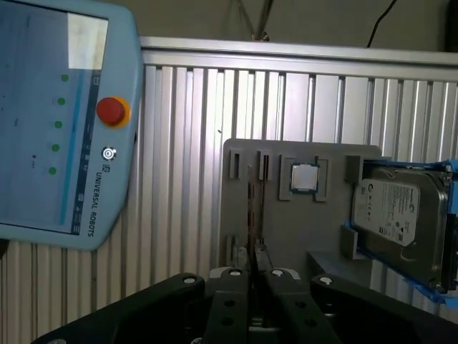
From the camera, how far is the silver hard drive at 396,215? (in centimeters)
28.3 centimeters
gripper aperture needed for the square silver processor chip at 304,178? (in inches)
1.3 inches
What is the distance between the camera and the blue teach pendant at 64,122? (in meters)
0.334 meters
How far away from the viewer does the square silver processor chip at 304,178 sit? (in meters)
0.358 meters
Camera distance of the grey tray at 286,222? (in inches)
14.6 inches
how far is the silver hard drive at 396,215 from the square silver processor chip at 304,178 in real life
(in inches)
4.4 inches
